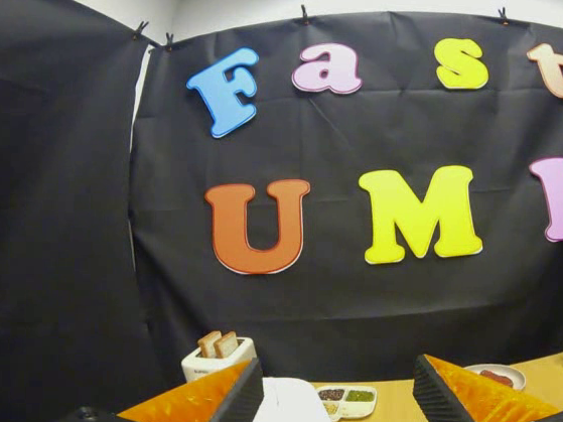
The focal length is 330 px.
> Compute the depth of the spot at pixel (x=210, y=382) in camera coordinates.
[A] 61 millimetres
[B] 32 millimetres
[C] 117 millimetres
[D] 226 millimetres
C
> What's the z-distance of the spot at pixel (x=476, y=245) from the camera?
[A] 1658 millimetres
[B] 1132 millimetres
[C] 529 millimetres
[D] 774 millimetres
D
> How far into the scene is the spot at pixel (x=165, y=178), counting from the camera?
[A] 1527 millimetres
[B] 646 millimetres
[C] 993 millimetres
C
> Could you work out the distance between the spot at pixel (x=480, y=81) and the spot at pixel (x=322, y=344)?
[A] 621 millimetres
[B] 217 millimetres
[C] 1050 millimetres
[D] 367 millimetres
C
> camera distance: the spot at pixel (x=232, y=336) less than the spot at pixel (x=192, y=392)?
[A] Yes
[B] No
B
> How far is the spot at pixel (x=322, y=344) from me, looking through this camera?
[A] 255 millimetres
[B] 459 millimetres
[C] 825 millimetres
C
> What's the z-distance of the spot at pixel (x=480, y=81) from the camera?
[A] 2716 millimetres
[B] 1482 millimetres
[C] 808 millimetres
[D] 441 millimetres
C
